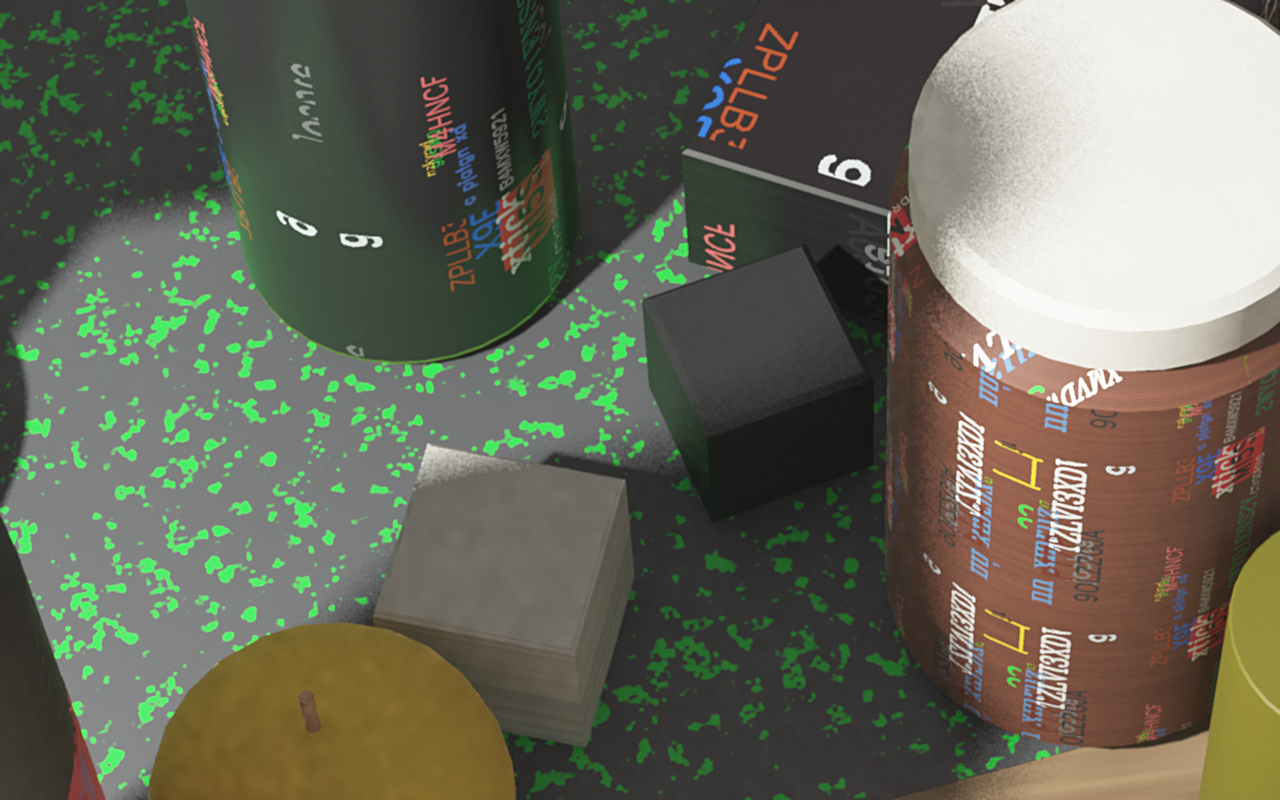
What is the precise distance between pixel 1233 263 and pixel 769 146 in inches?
6.15

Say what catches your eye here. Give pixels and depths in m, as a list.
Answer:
- block (515,584): 0.687 m

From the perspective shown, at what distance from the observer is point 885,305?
750 mm

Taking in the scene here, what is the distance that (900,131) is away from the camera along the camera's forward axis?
73.4 centimetres

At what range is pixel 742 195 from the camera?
0.739 metres

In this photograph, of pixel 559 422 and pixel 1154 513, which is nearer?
pixel 1154 513

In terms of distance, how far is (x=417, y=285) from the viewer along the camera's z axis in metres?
0.729

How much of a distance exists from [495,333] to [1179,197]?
0.187 m

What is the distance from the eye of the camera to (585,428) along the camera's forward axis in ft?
2.449

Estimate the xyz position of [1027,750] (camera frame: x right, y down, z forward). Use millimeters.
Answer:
(69, 63, 705)

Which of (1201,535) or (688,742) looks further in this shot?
(688,742)

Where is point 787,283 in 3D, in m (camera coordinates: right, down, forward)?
(0.027, -0.021, 0.723)

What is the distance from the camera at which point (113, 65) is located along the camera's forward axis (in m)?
0.798

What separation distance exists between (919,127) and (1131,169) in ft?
0.110

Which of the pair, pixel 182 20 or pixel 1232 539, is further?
pixel 182 20

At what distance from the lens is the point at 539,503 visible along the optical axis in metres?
0.695

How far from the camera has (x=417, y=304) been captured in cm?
73.4
